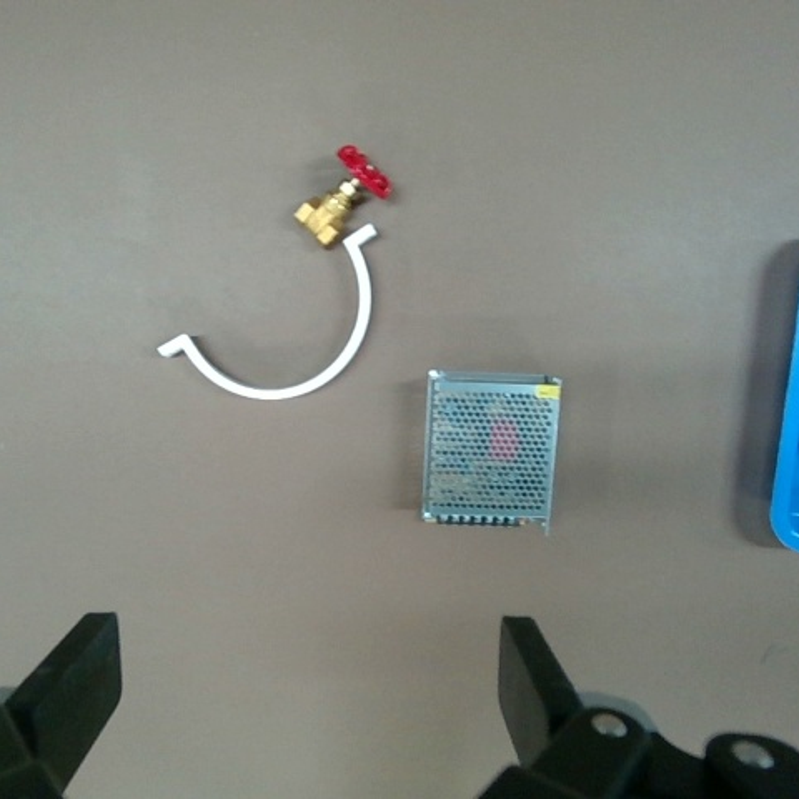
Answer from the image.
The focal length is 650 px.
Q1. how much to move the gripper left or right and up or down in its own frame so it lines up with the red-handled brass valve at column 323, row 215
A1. left by 0.011 m and up by 0.181 m

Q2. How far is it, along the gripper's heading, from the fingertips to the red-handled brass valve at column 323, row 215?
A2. 0.357 m

